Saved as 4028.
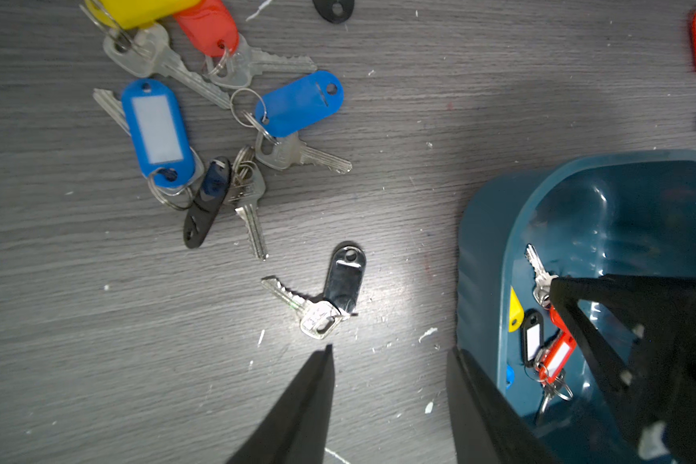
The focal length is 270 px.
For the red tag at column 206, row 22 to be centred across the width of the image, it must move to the right.
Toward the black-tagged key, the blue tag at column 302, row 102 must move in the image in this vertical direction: down.
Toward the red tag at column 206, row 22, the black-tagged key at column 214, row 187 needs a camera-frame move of 0.001 m to the left, 0.073 m up and 0.005 m back.
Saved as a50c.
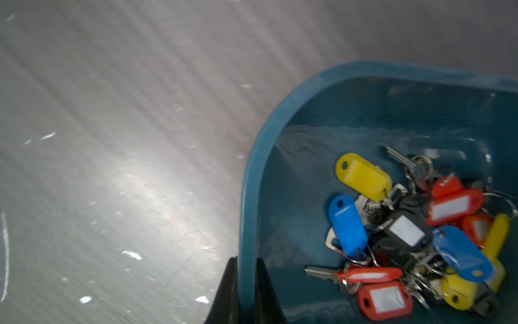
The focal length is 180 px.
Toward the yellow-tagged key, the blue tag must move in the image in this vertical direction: up.
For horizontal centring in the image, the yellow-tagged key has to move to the left.
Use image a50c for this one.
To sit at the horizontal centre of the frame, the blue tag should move left.
